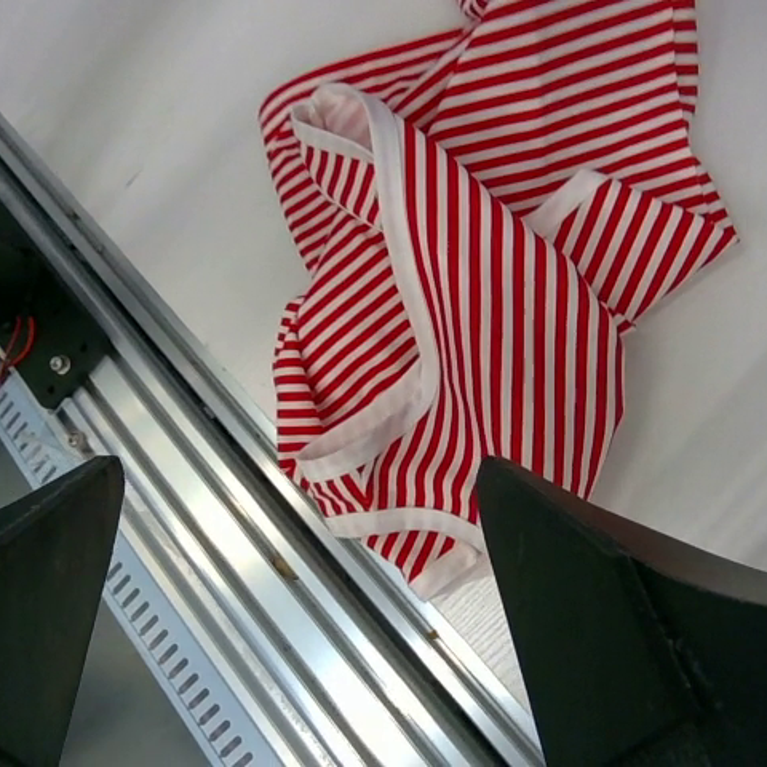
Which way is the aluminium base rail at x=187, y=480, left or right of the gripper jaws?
left
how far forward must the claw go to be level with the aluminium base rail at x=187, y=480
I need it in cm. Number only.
13.4
